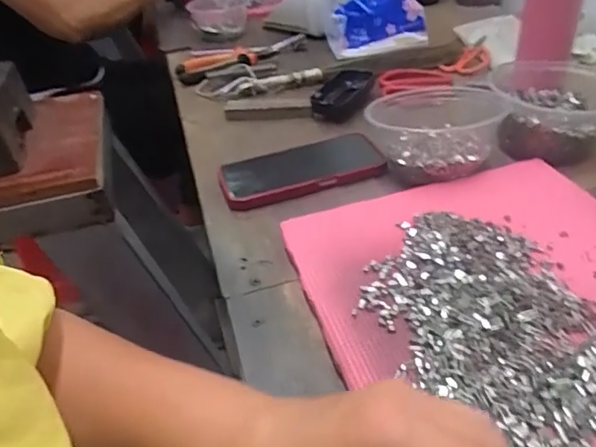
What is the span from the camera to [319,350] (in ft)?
1.19

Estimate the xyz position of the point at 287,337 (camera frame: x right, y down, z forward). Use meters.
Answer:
(-0.007, 0.084, 0.375)

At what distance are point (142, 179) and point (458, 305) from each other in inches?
31.29

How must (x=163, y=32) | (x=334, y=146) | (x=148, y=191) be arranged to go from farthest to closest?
1. (x=163, y=32)
2. (x=148, y=191)
3. (x=334, y=146)

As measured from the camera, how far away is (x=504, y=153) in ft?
1.77

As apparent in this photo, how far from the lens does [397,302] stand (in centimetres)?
36.2

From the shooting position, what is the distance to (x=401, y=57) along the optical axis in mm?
741

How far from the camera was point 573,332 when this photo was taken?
321mm

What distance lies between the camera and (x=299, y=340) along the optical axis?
1.221 ft

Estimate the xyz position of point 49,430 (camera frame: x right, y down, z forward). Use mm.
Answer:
(-108, 91, 231)

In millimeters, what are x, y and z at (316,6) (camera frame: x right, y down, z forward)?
(35, -370, 916)

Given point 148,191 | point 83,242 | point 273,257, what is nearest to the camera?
point 273,257

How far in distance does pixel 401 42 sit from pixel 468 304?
0.59 meters

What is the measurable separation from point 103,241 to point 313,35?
0.49 m

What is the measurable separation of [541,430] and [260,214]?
1.015 ft

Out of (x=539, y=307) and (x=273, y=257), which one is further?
(x=273, y=257)

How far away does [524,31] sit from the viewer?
626 millimetres

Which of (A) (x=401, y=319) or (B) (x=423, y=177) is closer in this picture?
(A) (x=401, y=319)

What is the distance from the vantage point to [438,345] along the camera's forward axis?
32.4 centimetres

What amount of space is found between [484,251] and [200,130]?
421mm

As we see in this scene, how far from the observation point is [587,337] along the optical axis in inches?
12.45

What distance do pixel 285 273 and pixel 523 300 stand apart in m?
0.19

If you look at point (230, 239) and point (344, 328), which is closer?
point (344, 328)
